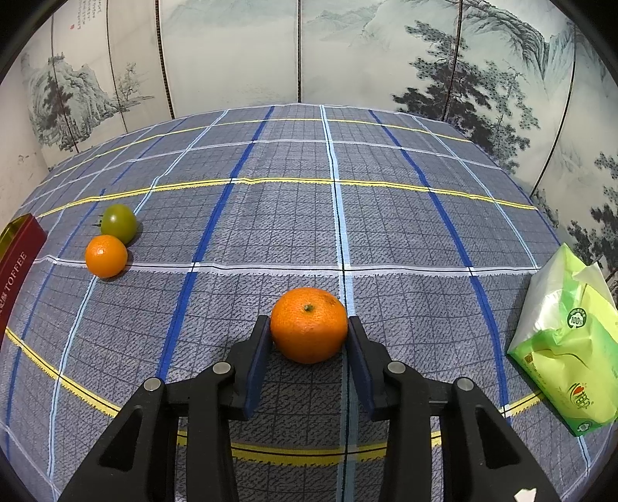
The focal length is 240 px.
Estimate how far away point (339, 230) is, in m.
0.18
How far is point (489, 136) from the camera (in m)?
0.55
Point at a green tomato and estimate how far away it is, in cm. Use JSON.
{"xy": [119, 223], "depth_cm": 15.0}
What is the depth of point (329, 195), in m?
0.21
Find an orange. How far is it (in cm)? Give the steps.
Position in the image: (309, 324)
Edges: (269, 325), (348, 325)
Apparent span = 348 − 269 = 79 px
Actual span ≈ 3.6 cm
Depth = focal length × actual span / apparent span = 240 × 3.6 / 79 = 10.9 cm
